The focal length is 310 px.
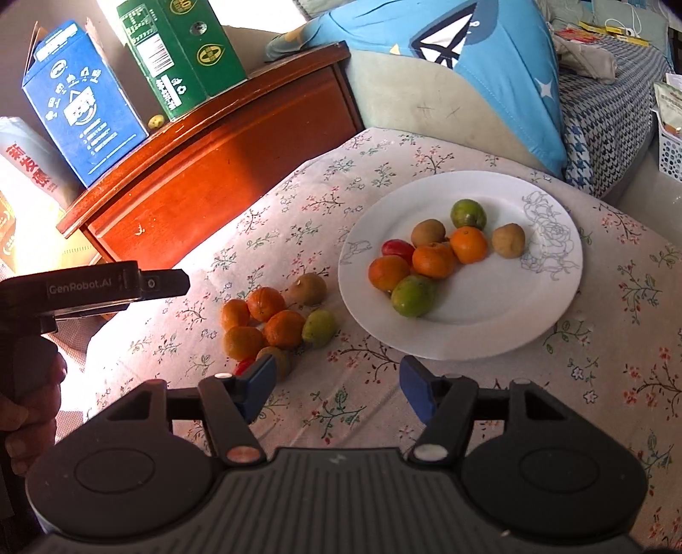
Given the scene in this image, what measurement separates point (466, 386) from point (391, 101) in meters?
0.43

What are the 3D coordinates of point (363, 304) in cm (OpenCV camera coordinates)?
(2.1, 1.4, 23.9)

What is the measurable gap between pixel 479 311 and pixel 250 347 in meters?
0.17

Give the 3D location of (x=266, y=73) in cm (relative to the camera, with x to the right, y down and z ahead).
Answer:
(-9.3, -28.6, 35.0)

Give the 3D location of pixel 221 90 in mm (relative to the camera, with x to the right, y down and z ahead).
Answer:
(-146, -248, 328)

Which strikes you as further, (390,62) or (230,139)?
(230,139)

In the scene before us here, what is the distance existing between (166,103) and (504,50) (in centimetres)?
38.5

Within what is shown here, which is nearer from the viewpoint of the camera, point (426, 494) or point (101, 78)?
point (426, 494)

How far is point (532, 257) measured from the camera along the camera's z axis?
212 mm

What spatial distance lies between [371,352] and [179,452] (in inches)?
7.13

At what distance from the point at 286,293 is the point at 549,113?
12.73 inches

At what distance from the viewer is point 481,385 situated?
0.18 meters

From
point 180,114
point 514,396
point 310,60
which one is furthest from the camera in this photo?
point 310,60

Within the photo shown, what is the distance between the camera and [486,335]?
0.613 ft

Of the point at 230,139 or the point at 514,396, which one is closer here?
the point at 514,396

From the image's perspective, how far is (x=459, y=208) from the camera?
0.24 metres

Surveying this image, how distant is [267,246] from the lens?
0.36m

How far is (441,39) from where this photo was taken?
24.7 cm

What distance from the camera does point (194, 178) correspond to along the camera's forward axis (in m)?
0.39

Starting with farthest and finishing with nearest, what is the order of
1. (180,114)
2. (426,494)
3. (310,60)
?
1. (310,60)
2. (180,114)
3. (426,494)

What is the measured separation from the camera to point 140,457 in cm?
4.8

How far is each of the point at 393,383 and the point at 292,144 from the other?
382 millimetres

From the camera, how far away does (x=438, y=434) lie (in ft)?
0.21
